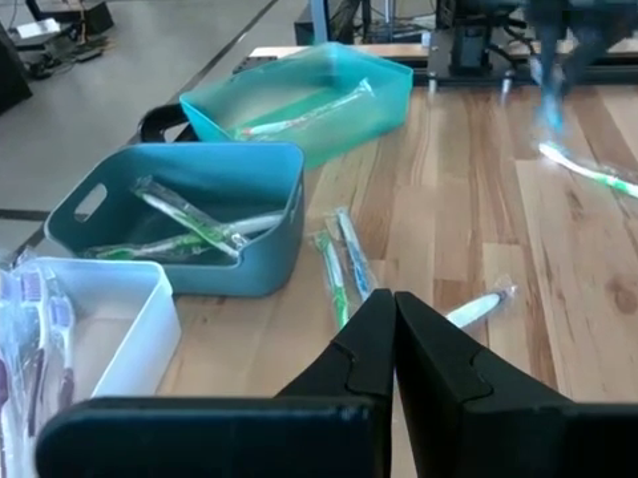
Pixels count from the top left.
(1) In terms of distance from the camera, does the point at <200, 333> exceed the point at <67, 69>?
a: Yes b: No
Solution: b
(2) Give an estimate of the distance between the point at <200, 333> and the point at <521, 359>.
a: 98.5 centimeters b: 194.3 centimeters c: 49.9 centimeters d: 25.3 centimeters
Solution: d
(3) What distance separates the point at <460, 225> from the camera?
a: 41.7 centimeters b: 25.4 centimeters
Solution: a
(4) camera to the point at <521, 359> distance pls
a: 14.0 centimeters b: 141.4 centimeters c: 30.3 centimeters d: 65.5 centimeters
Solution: c
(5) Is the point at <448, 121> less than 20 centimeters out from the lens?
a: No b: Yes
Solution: a
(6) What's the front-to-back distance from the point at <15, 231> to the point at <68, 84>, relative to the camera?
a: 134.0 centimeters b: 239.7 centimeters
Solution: a
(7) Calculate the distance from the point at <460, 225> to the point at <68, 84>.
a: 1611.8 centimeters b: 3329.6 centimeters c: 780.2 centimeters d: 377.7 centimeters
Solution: d
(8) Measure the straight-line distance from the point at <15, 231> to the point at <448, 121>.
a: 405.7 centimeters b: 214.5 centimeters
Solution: b
